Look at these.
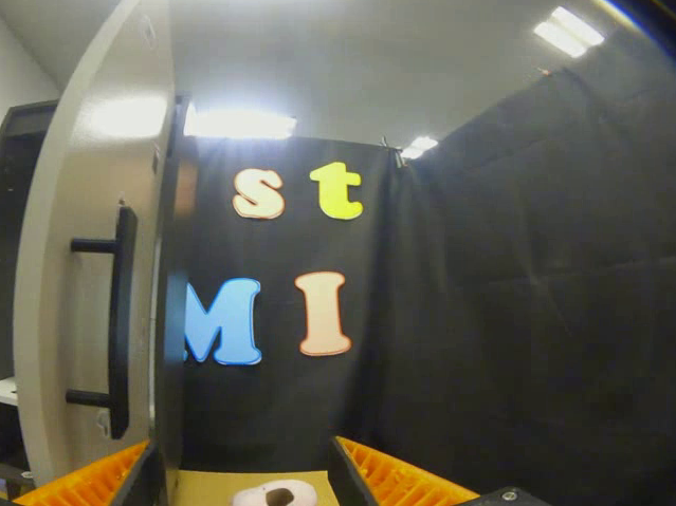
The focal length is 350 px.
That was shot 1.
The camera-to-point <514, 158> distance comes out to 80.2 centimetres.
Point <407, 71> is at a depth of 170.1 centimetres.
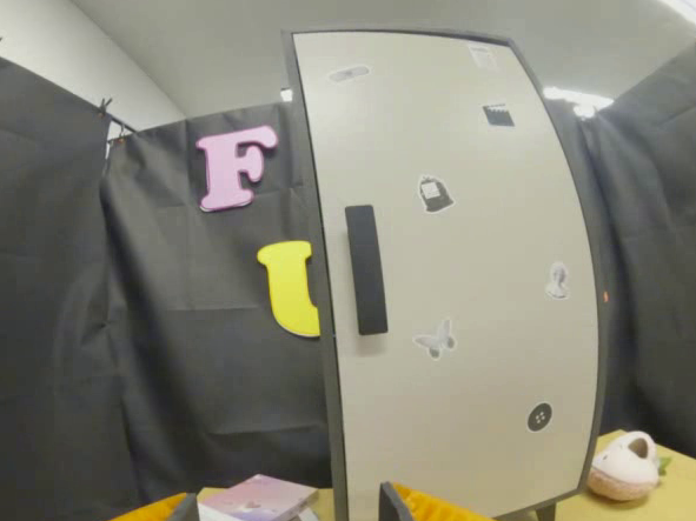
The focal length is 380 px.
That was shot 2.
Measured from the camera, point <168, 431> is 86.0 centimetres away.
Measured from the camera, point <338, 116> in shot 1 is 207.4 centimetres away.
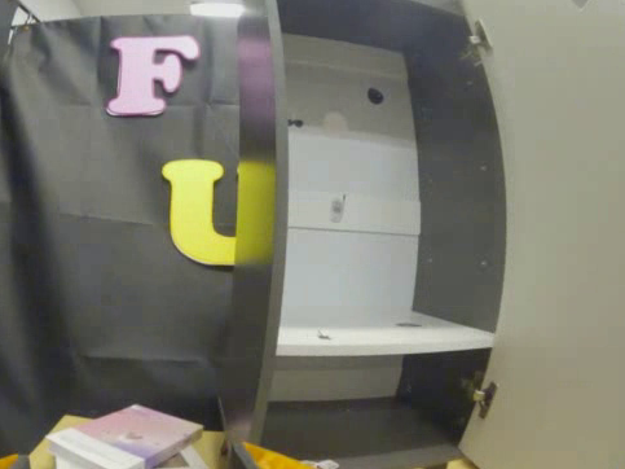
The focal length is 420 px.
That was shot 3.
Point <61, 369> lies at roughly 83.5 centimetres from the camera.
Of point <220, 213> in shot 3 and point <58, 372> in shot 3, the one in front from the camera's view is point <58, 372> in shot 3.
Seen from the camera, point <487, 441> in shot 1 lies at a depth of 62.3 centimetres.
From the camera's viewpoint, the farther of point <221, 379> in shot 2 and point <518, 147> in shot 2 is point <221, 379> in shot 2.
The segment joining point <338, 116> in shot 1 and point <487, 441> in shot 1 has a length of 209.9 centimetres.
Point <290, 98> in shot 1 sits 187.9 centimetres from the camera.
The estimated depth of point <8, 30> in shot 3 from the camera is 94.2 centimetres.
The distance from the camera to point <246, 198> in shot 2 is 116.9 centimetres.
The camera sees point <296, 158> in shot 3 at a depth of 78.5 centimetres.
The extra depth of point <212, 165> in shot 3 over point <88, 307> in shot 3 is 21.4 centimetres.
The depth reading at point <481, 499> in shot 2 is 38.8 centimetres.
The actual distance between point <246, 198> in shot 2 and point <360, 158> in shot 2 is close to 78.7 centimetres.
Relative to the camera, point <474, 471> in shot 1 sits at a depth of 60.1 centimetres.
